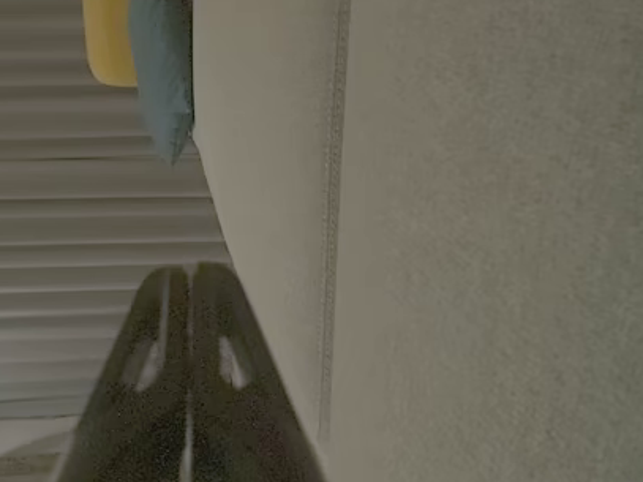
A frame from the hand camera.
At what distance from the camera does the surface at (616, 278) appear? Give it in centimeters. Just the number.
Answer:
19.6
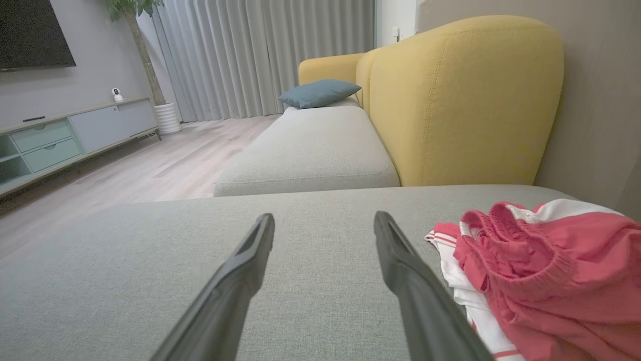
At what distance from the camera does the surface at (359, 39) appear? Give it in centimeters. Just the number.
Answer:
325.1
